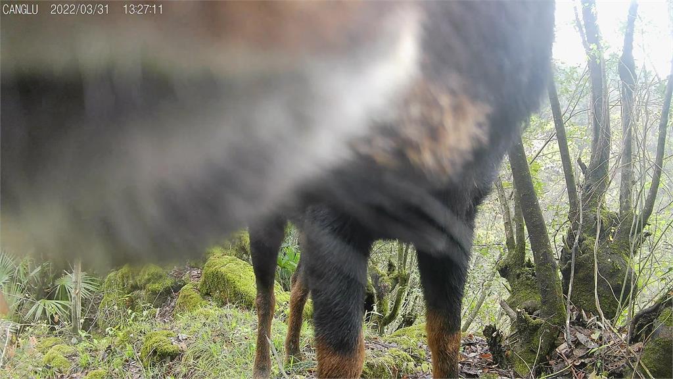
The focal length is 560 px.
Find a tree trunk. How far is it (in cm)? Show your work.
Position in the image: (543, 268)
Endpoints: (519, 140), (543, 358)
Span in pixels = √((543 − 519)² + (358 − 140)²) = 219 px
True span ≈ 95.0 cm
Depth = focal length × true span ÷ span in pixels = 560 × 95.0 ÷ 219 = 242.9 cm
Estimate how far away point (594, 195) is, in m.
2.546
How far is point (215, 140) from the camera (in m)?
0.824
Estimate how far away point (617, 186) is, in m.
2.549
